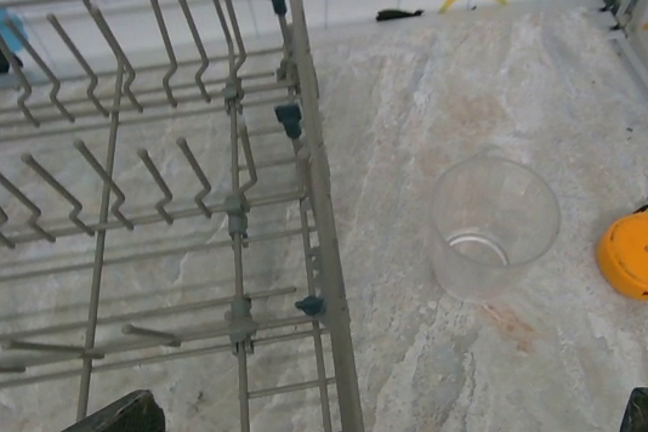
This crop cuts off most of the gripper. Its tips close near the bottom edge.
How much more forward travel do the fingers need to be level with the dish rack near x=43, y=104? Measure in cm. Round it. Still 32 cm.
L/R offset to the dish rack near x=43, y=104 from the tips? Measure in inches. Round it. From here, 11 in left.
